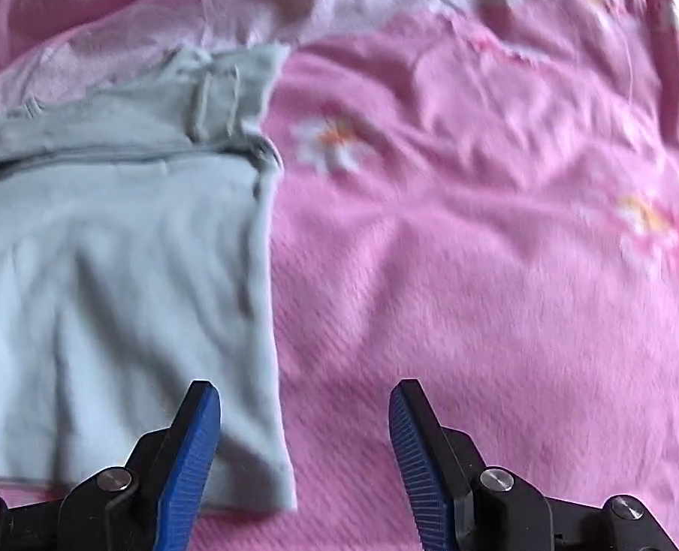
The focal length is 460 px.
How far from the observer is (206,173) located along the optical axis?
25.6 centimetres

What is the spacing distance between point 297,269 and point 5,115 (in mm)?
392

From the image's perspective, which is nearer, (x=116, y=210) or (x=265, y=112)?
(x=116, y=210)

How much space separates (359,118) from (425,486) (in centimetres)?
25.4

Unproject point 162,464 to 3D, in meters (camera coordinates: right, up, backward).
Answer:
(-0.033, -0.036, -0.078)

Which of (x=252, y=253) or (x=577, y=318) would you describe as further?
(x=252, y=253)

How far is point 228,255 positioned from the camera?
7.69 inches

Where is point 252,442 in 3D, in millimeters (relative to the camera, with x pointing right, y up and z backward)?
(-30, -59, -155)

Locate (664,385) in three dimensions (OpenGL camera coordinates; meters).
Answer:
(0.136, -0.046, -0.154)

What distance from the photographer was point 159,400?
0.17 m

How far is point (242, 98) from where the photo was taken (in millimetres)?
307

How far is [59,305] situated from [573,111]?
34.4 centimetres

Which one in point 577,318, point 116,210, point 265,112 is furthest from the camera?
point 265,112

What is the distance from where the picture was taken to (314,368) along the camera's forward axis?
0.17 meters

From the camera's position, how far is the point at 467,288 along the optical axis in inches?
6.95

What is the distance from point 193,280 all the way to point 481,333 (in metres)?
0.12

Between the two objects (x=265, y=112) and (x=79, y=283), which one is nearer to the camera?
(x=79, y=283)

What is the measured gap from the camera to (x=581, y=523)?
0.07 meters

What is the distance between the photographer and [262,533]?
146 mm

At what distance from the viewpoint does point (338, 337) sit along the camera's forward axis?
174mm

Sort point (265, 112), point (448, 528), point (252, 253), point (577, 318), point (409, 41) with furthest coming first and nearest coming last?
point (409, 41)
point (265, 112)
point (252, 253)
point (577, 318)
point (448, 528)

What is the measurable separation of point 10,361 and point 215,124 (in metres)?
0.20

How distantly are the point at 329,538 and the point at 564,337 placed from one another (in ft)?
0.37
